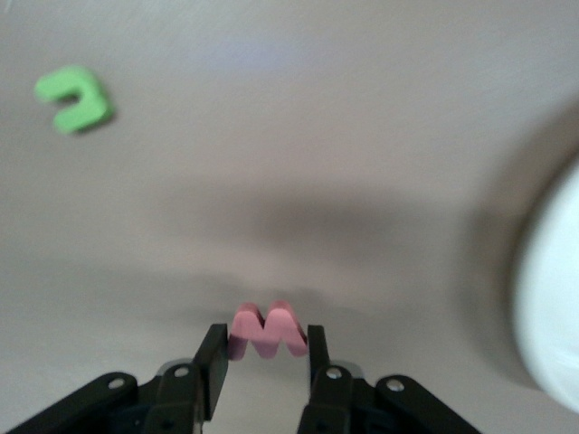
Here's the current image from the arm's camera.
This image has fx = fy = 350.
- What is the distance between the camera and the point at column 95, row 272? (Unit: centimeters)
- I'd say 18.6 centimeters.
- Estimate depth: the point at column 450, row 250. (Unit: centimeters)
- It's roughly 19.2 centimeters from the lens.
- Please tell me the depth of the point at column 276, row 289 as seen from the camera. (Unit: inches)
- Roughly 7.6 inches from the viewpoint.
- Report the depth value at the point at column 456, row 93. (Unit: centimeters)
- 16.8 centimeters or so.
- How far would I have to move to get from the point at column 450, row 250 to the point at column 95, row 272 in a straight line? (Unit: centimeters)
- Estimated: 19.2 centimeters.
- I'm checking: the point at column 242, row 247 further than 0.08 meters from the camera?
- yes
